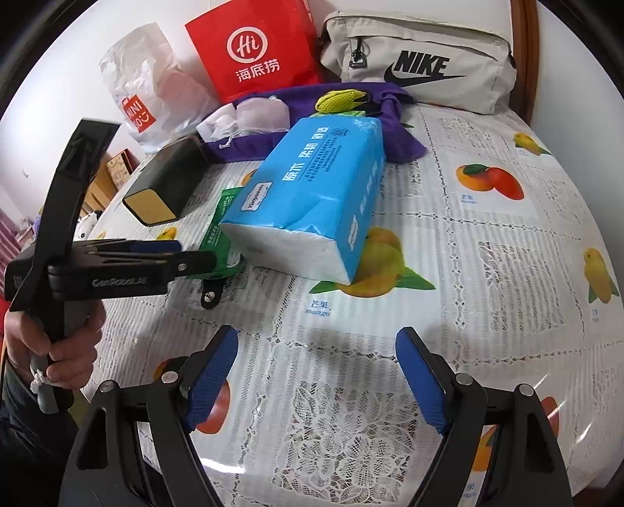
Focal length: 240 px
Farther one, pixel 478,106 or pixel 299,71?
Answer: pixel 299,71
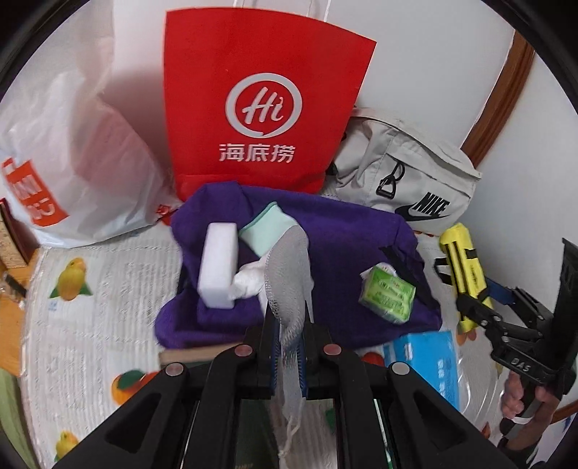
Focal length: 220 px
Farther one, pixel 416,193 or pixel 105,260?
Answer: pixel 416,193
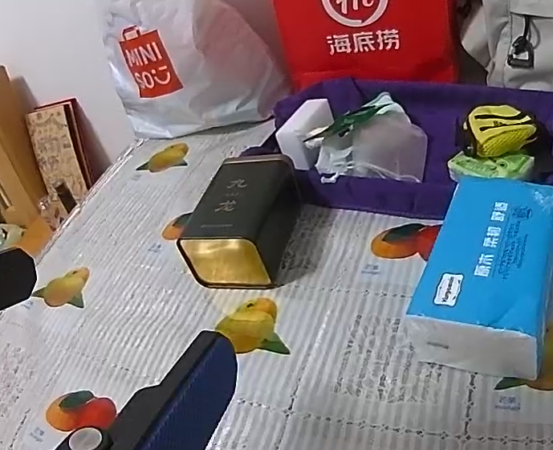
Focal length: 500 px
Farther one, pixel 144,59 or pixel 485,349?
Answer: pixel 144,59
